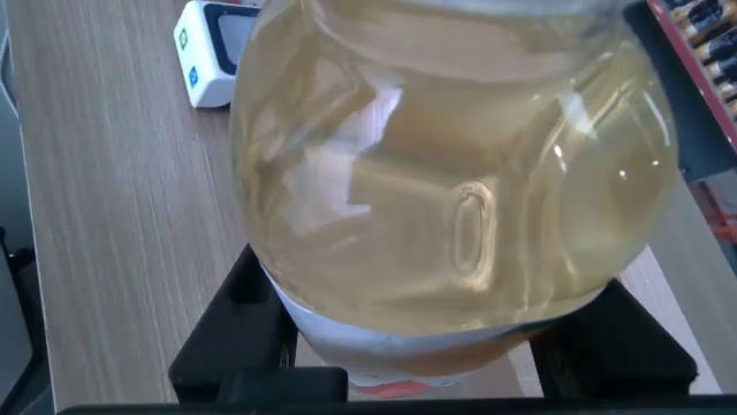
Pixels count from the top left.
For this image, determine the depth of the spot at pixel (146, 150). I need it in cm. around 35.4 cm
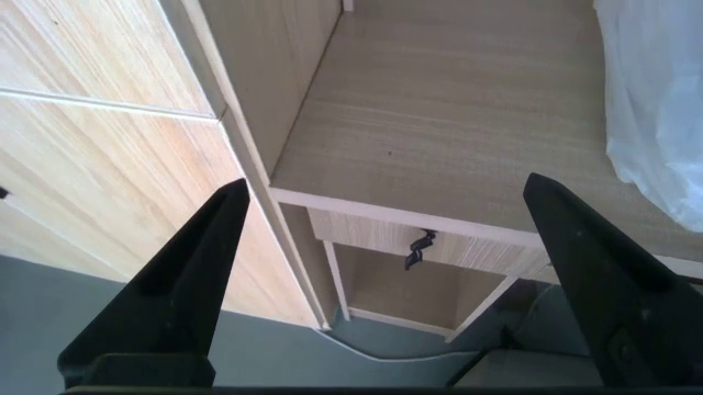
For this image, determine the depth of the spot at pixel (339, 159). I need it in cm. around 37.9 cm
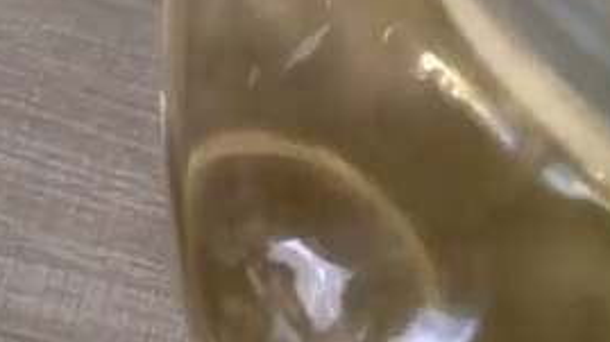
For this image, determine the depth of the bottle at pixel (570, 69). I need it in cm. around 23.5 cm
